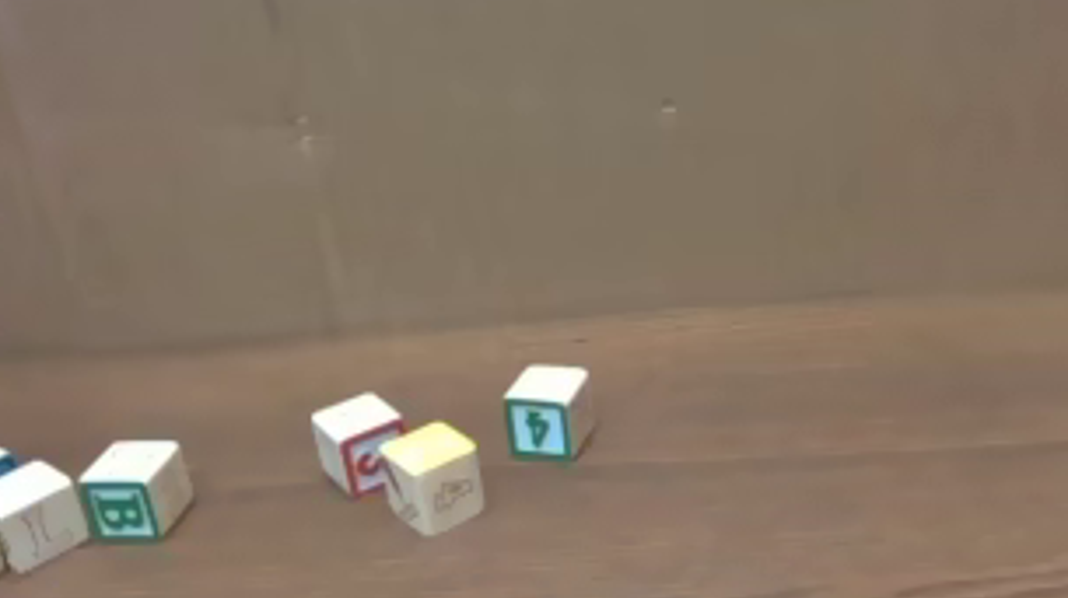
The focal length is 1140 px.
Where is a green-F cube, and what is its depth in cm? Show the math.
Location: (551, 396)
Endpoints: (549, 368), (549, 459)
Size in pixels = 459 - 368 = 91 px
Real size ≈ 3.9 cm
Distance from the camera = focal length * real size / size in pixels = 1140 * 3.9 / 91 = 48.9 cm
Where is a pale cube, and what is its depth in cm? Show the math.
Location: (29, 501)
Endpoints: (14, 474), (55, 556)
Size in pixels = sqrt((55 - 14)^2 + (556 - 474)^2) = 92 px
Real size ≈ 3.6 cm
Distance from the camera = focal length * real size / size in pixels = 1140 * 3.6 / 92 = 44.6 cm
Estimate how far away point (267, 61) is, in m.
0.580
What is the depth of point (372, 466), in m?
0.477
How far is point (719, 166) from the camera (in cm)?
61.0
